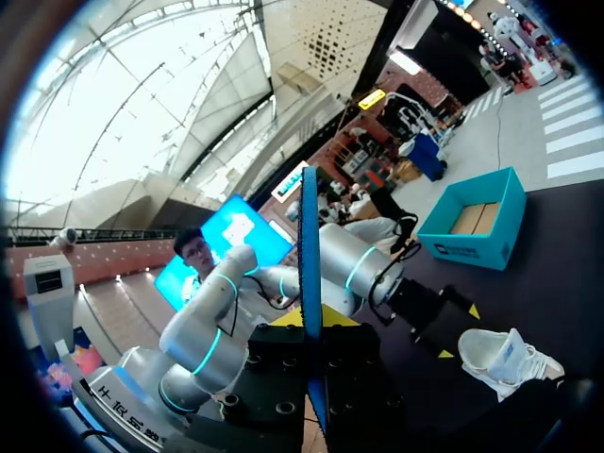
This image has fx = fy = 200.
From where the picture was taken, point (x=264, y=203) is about 695.8 centimetres away.
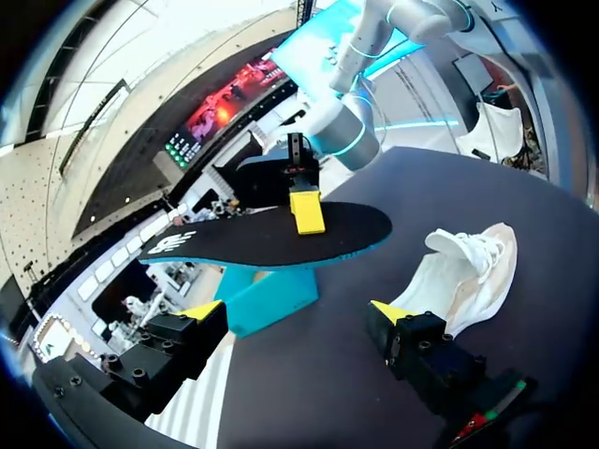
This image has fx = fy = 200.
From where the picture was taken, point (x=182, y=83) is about 373.9 centimetres away.
